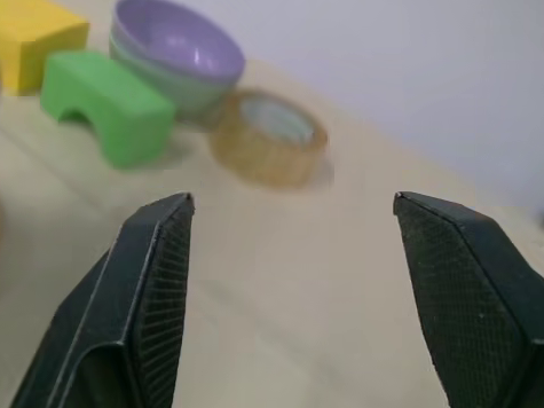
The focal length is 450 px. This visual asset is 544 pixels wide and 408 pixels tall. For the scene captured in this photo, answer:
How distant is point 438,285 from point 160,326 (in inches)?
1.89

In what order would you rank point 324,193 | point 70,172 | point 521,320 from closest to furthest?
1. point 521,320
2. point 70,172
3. point 324,193

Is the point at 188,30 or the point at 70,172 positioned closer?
the point at 70,172

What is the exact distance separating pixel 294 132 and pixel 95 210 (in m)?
0.205

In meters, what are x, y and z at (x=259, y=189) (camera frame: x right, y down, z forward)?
(-0.012, -0.013, 0.412)

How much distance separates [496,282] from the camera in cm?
6.5

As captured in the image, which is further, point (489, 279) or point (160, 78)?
point (160, 78)

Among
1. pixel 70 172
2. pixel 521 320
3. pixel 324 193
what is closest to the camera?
pixel 521 320

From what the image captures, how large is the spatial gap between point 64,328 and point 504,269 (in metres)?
0.062

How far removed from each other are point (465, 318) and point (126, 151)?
0.315 metres

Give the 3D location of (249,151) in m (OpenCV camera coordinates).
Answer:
(-0.020, -0.046, 0.396)

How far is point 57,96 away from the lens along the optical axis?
0.354 meters

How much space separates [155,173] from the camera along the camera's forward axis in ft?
1.208

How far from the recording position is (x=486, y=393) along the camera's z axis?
0.067m

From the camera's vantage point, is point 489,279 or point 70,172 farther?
point 70,172

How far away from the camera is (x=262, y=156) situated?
0.394m

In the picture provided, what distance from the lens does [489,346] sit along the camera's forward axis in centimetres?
6.6

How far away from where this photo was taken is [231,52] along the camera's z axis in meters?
0.486

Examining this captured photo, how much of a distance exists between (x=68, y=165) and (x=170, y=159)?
8.6cm

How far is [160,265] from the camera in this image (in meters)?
0.070

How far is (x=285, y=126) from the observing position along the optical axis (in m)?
0.441

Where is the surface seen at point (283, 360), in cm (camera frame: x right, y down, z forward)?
(0.7, 9.5, 27.8)

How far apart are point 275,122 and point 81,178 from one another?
0.626 ft
